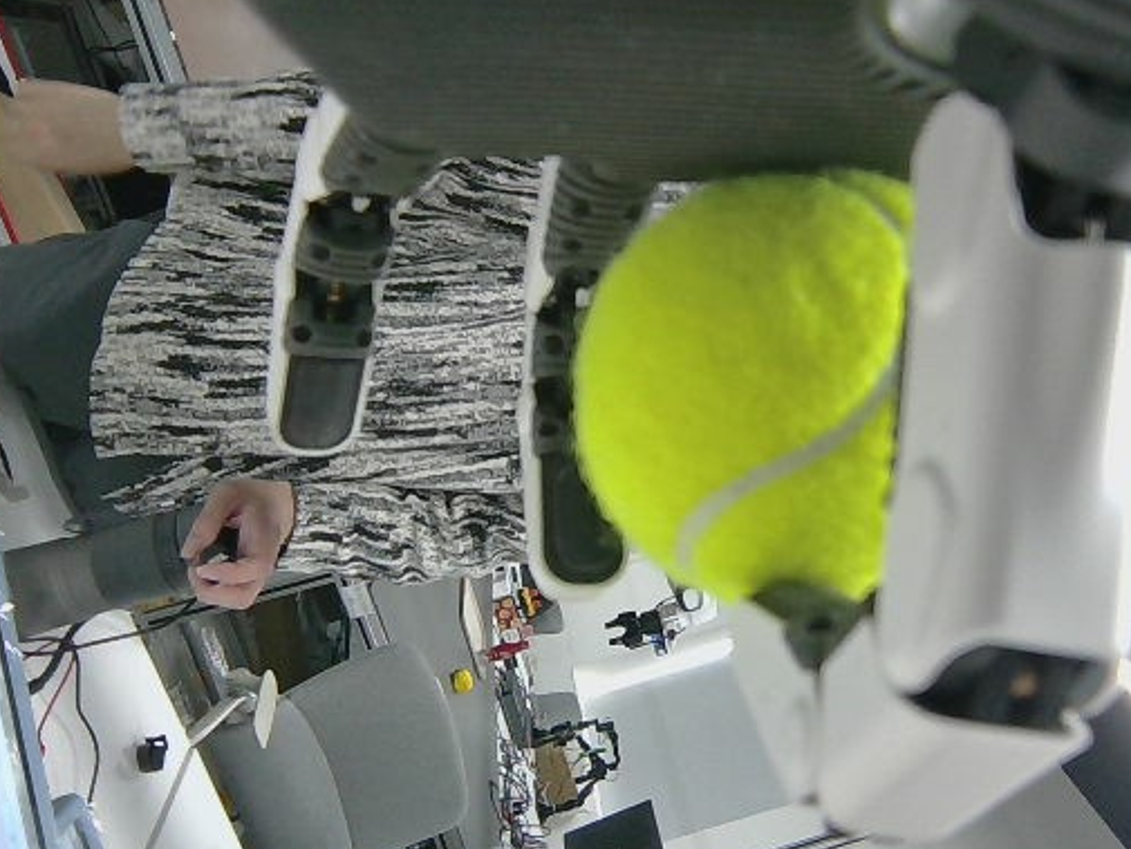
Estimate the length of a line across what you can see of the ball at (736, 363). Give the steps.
True span ≈ 4.3 cm
Endpoints: (717, 593), (753, 178)
Span in pixels = √((753 − 717)² + (593 − 178)²) = 417 px
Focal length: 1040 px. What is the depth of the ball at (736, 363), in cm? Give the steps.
Distance = focal length × true span ÷ span in pixels = 1040 × 4.3 ÷ 417 = 10.7 cm
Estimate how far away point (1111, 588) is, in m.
0.074
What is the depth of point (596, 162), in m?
0.107
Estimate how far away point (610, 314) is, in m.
0.110
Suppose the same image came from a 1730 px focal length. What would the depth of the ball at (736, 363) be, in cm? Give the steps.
Distance = focal length × true span ÷ span in pixels = 1730 × 4.3 ÷ 417 = 17.8 cm
